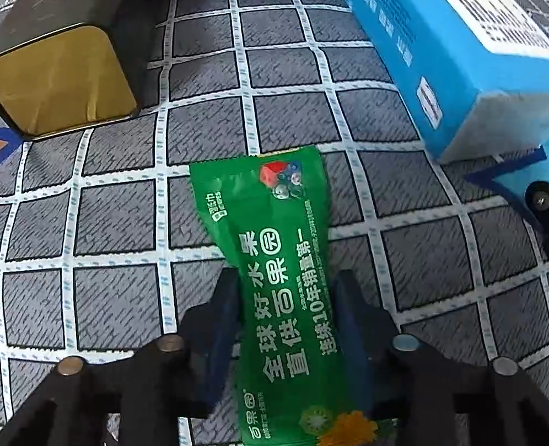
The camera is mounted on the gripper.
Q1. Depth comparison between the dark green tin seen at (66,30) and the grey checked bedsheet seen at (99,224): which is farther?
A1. The grey checked bedsheet.

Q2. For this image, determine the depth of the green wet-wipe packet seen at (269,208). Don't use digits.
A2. Five inches.

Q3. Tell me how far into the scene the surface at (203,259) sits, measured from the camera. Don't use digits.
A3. Five inches.

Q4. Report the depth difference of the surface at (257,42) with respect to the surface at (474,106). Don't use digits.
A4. Three inches.

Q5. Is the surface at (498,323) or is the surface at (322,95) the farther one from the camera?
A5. The surface at (322,95).

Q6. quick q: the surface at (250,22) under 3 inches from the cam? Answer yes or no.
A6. No.

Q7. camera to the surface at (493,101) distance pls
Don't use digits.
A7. Four inches.

